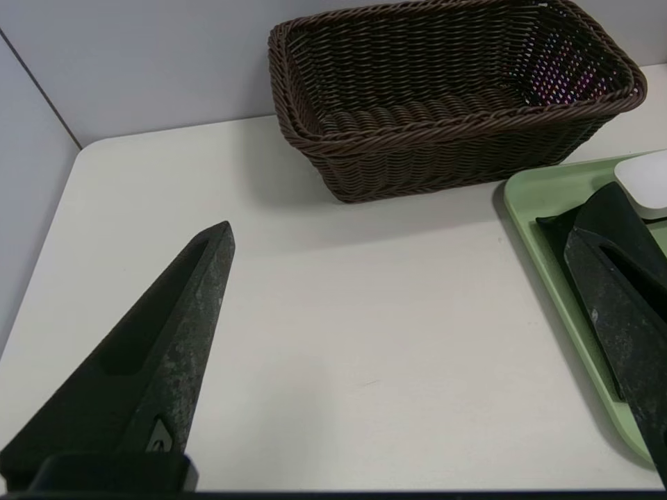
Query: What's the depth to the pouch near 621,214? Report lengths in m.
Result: 0.331 m.
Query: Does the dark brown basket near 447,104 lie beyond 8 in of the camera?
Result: Yes.
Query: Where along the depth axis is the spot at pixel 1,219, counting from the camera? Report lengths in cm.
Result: 39.2 cm.
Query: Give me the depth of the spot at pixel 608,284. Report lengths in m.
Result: 0.094 m.
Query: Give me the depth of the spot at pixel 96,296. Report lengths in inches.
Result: 15.3 in.
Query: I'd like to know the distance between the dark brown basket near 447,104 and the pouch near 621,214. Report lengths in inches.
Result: 9.0 in.
